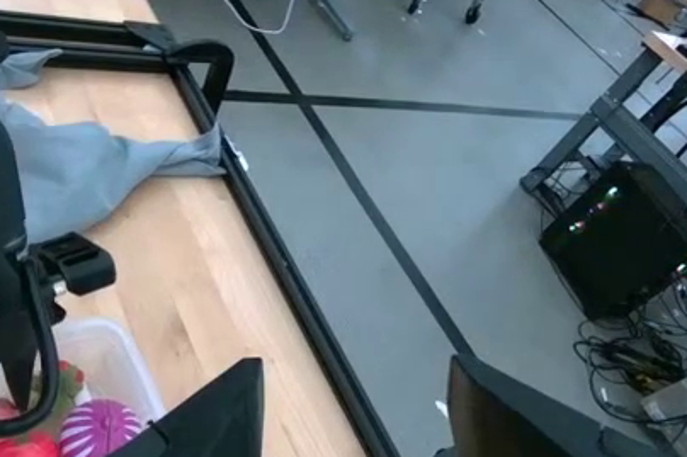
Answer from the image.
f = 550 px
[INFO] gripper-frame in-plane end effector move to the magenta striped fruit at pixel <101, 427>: Left 14.7 centimetres; down 16.6 centimetres
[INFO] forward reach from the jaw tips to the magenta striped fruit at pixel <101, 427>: 22.0 centimetres
